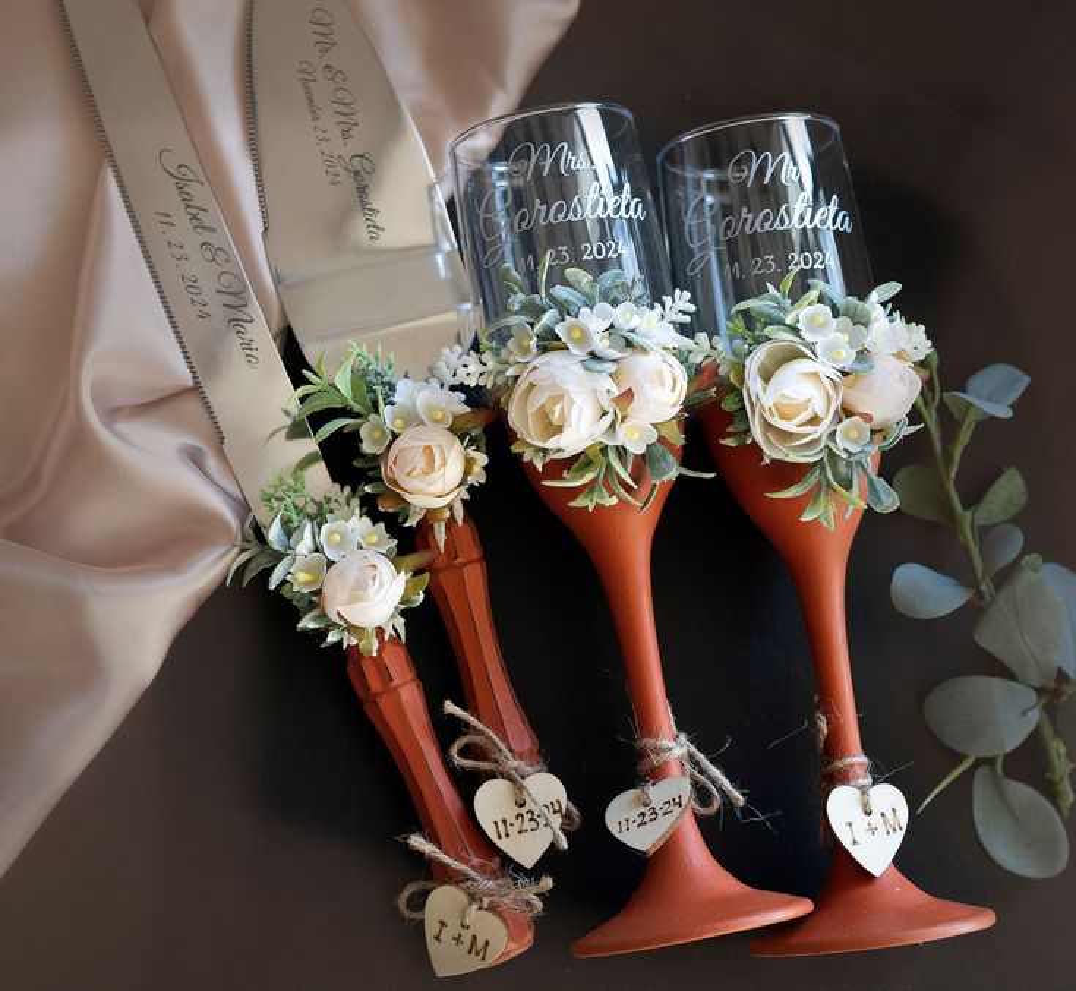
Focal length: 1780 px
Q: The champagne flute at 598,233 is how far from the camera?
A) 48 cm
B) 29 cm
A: A) 48 cm
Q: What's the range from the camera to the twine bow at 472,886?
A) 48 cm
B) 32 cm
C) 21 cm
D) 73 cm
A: A) 48 cm
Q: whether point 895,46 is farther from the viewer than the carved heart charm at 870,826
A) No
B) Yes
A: B) Yes
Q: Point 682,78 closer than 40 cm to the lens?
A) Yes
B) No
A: B) No
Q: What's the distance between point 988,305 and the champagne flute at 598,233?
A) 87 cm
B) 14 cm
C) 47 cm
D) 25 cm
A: B) 14 cm
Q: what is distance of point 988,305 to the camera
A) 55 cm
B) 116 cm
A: A) 55 cm
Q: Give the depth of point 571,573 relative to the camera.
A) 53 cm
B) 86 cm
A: A) 53 cm
